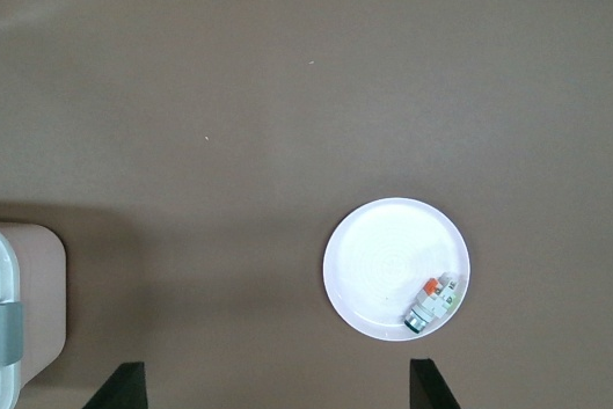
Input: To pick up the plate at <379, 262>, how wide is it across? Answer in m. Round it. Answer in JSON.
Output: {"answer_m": 0.19}
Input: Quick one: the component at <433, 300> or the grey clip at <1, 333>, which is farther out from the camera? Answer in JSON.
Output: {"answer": "component"}
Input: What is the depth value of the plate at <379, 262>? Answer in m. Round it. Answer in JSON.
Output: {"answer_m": 0.58}
